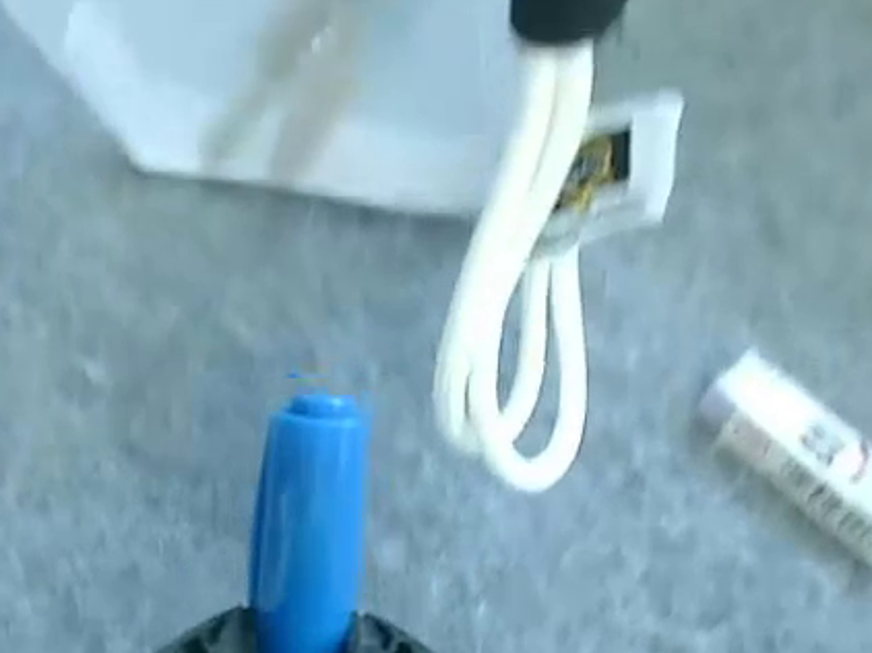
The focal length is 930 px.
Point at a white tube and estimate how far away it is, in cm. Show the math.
Position in the image: (821, 461)
Edge pixels: (788, 500), (849, 425)
Span in pixels = √((849 - 788)² + (500 - 425)²) = 97 px
True span ≈ 2.3 cm
Distance from the camera = focal length · true span / span in pixels = 930 · 2.3 / 97 = 22.1 cm
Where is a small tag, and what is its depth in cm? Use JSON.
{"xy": [623, 158], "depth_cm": 16.4}
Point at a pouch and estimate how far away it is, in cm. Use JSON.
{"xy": [265, 71], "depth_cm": 23.1}
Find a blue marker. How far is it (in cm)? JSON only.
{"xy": [302, 544], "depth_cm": 12.0}
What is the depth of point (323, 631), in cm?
12.2
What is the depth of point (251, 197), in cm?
28.2
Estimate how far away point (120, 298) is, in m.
0.267
